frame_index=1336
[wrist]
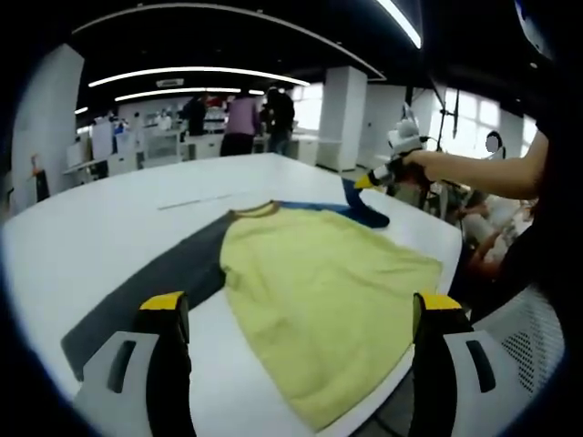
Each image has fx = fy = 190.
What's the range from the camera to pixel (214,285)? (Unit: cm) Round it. 24 centimetres
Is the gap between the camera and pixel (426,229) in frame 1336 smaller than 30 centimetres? No
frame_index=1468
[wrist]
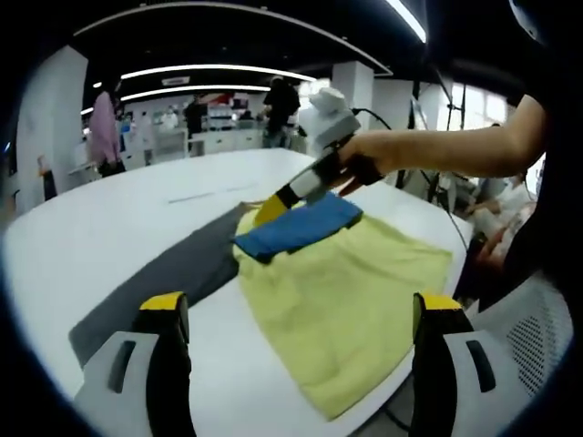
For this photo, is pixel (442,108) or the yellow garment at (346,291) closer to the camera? The yellow garment at (346,291)
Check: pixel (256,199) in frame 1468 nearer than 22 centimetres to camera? No
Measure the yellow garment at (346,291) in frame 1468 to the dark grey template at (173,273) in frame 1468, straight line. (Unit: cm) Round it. 25 centimetres
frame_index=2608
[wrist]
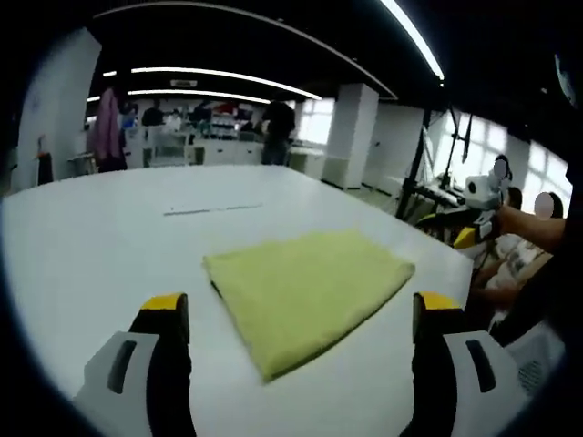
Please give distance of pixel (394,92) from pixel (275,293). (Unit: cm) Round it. 534 centimetres
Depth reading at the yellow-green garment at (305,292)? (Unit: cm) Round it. 27 centimetres
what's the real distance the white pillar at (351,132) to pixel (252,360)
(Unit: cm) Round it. 469 centimetres
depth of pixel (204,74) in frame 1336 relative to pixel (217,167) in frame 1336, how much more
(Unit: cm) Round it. 342 centimetres
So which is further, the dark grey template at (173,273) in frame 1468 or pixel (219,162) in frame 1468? Pixel (219,162) in frame 1468
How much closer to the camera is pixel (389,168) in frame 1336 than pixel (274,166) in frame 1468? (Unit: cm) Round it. 44 centimetres
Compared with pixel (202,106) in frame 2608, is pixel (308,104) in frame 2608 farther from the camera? Yes
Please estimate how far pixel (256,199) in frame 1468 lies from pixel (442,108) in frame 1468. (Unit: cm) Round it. 499 centimetres
